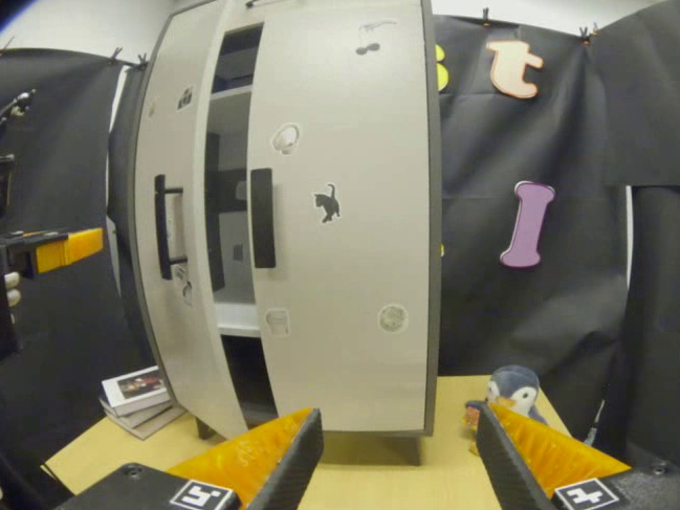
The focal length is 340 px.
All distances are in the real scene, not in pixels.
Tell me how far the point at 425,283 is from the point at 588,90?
3.223ft

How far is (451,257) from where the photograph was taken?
919 millimetres

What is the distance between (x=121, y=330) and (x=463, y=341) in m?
1.274

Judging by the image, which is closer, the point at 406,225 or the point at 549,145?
the point at 406,225

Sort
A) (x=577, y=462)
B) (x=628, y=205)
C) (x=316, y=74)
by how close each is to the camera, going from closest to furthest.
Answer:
(x=577, y=462)
(x=316, y=74)
(x=628, y=205)

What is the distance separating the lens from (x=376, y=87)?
0.402 meters

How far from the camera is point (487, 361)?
3.086 ft

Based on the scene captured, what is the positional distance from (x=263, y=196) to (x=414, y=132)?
0.214 m

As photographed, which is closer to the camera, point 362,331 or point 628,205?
point 362,331

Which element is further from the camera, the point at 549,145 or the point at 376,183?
the point at 549,145

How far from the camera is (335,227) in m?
0.430

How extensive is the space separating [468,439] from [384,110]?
0.699 metres

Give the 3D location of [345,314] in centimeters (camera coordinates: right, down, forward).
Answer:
(0.6, 9.1, 44.7)

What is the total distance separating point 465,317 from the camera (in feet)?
3.076

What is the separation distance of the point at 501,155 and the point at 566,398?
3.096ft

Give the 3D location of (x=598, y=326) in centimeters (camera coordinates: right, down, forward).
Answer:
(79.2, 23.8, 78.6)

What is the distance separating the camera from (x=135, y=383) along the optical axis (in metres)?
0.690

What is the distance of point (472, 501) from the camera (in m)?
0.374

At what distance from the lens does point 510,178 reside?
0.844 meters

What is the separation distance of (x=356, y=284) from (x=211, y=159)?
1.731 ft

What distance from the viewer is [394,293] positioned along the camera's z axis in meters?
0.438

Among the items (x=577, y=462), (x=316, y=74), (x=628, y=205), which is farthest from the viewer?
(x=628, y=205)

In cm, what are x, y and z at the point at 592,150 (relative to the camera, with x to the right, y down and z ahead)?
(74.2, -38.9, 75.9)
